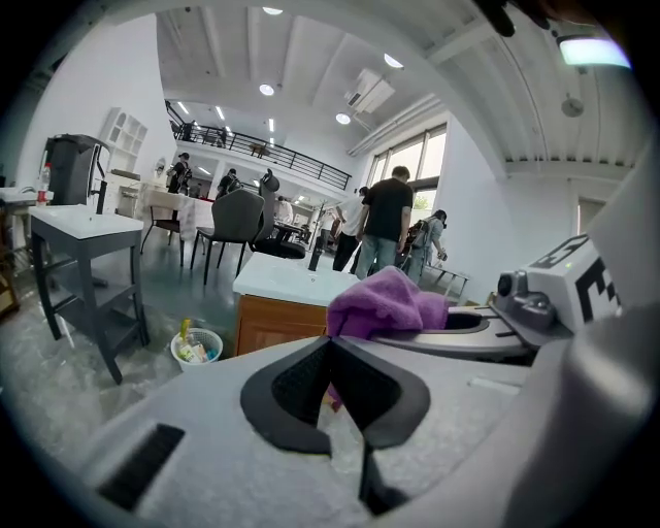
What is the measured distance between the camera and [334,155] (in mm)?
5732

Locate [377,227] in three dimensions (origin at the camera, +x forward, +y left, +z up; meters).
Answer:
(1.600, -0.506, 0.356)

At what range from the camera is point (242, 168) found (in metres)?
4.718

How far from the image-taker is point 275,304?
0.446 metres

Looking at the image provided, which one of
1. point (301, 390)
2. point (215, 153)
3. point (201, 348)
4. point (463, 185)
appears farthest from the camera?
point (215, 153)

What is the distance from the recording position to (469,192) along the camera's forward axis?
1.973 m

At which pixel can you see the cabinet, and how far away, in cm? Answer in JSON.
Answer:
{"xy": [279, 323], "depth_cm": 46.6}

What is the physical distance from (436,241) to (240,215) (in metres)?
2.182

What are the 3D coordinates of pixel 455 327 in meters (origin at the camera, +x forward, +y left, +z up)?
(0.109, -0.109, -0.059)

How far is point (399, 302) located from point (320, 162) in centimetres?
689.6

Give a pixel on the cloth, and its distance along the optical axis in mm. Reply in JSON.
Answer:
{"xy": [397, 307], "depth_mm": 97}

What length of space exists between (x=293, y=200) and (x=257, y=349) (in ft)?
20.500

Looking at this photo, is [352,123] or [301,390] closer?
[301,390]

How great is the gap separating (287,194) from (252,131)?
283.9 cm

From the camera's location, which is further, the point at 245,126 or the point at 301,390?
the point at 245,126

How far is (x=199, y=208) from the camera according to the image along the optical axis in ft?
3.815

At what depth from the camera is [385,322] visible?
104 millimetres

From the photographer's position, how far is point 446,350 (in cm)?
6.8

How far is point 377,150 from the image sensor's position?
515.2 centimetres
